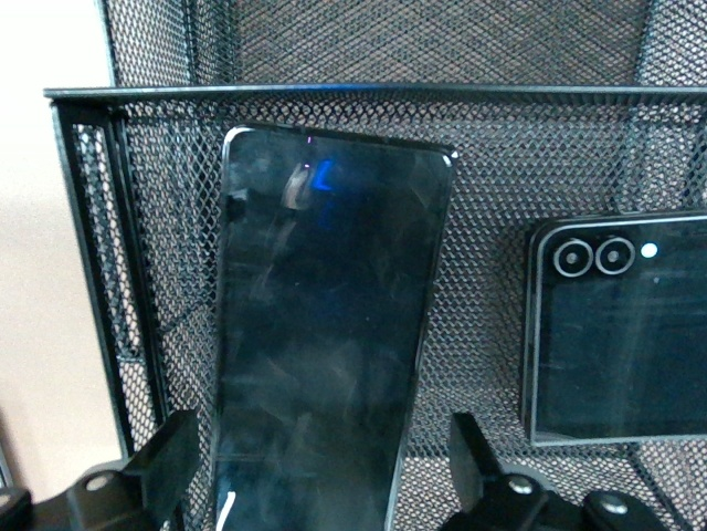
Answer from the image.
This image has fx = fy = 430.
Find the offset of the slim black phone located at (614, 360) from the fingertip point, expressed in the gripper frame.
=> Roughly 10.0 centimeters right, 2.9 centimeters up and 1.4 centimeters back.
